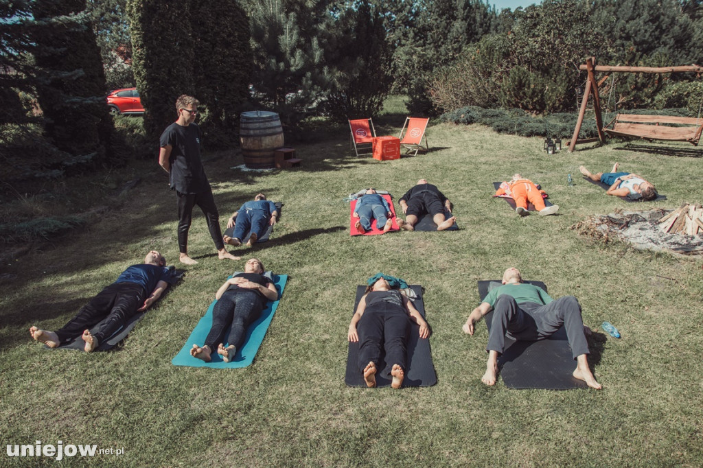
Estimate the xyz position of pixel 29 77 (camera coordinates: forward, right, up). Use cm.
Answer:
(807, -635, 308)

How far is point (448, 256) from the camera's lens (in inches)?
232

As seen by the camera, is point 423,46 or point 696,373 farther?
point 423,46

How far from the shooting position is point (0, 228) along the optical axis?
6.72m

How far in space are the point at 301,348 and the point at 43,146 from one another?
24.2ft

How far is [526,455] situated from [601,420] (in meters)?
0.74

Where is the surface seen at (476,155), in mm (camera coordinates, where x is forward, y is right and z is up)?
(11484, 3518, 2207)

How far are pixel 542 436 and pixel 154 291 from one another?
14.4 ft

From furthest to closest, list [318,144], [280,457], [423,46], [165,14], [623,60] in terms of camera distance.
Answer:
1. [423,46]
2. [623,60]
3. [318,144]
4. [165,14]
5. [280,457]

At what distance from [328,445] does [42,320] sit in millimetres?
3794

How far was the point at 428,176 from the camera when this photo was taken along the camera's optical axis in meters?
9.75

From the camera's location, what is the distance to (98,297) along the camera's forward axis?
4613 millimetres

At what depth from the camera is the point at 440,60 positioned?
20.9m

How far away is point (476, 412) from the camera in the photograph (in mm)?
3297

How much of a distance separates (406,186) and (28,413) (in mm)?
7290

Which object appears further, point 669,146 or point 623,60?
point 623,60

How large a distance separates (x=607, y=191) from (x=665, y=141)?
614cm

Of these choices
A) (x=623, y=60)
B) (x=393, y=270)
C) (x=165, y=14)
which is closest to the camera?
(x=393, y=270)

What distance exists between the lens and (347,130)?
1580 cm

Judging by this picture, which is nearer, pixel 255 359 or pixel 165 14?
pixel 255 359

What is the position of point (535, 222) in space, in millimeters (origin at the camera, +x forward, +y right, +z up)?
(6930, 3111, 192)

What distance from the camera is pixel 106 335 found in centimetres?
422

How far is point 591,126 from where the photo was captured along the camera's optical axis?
12.3 metres
